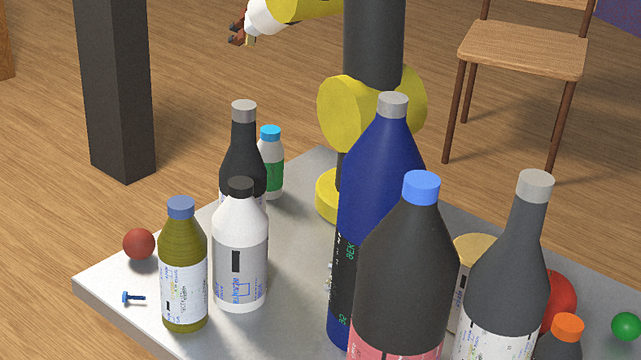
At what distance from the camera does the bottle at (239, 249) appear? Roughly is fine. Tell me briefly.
859 mm, roughly.
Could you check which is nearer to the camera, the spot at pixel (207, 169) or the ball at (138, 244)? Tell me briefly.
Closer: the ball at (138, 244)
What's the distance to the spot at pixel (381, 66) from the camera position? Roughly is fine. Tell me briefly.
Around 976 mm.
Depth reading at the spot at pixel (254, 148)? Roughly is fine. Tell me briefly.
Depth: 902 mm.
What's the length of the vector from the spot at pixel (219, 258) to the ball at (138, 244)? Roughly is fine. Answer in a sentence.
I get 142 mm.
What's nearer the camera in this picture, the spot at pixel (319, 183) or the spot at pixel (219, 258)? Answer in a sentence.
The spot at pixel (219, 258) is nearer.
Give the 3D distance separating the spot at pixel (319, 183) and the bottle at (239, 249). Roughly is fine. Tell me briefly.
About 280 mm, straight-line.
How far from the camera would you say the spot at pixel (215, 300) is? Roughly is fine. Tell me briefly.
Maybe 918 mm.
